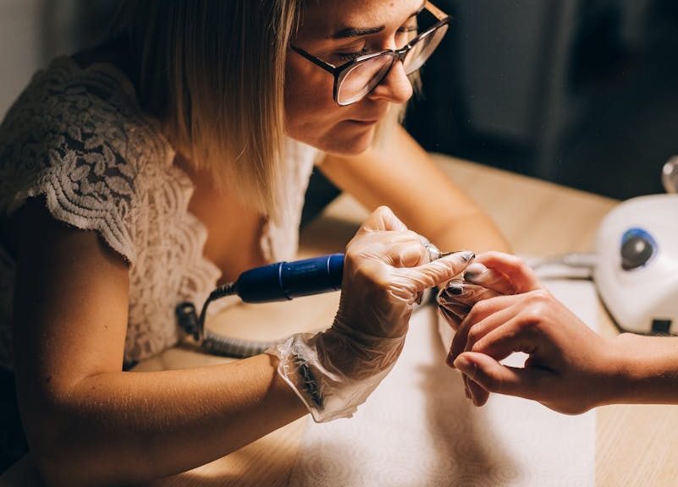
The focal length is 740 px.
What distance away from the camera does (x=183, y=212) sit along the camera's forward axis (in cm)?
97

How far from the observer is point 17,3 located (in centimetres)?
128

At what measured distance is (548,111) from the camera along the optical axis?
1325 mm

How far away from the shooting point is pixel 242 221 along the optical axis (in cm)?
110

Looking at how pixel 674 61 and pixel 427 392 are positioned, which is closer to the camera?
pixel 427 392

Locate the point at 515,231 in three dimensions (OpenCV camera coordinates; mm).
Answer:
(298, -21, 1261)

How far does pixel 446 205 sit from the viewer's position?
3.78 feet

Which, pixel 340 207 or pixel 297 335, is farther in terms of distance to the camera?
pixel 340 207

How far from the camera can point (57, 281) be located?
764 mm

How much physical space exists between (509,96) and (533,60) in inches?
2.9

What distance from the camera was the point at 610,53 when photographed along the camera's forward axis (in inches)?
56.5

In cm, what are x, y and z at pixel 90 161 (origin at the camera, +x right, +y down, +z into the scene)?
(-27, -9, 81)

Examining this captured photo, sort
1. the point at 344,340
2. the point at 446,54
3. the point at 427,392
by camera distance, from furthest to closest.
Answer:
1. the point at 446,54
2. the point at 427,392
3. the point at 344,340

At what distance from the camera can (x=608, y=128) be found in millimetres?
1545

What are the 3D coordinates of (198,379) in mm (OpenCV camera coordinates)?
(-147, 142, 780)

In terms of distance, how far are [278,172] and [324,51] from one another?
18cm

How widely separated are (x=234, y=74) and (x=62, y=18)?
0.72 metres

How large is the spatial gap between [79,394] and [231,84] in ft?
1.20

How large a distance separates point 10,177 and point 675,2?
116 centimetres

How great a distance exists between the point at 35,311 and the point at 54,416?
0.11m

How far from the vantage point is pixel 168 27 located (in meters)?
0.84

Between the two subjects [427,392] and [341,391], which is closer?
[341,391]

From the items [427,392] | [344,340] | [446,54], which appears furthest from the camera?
[446,54]
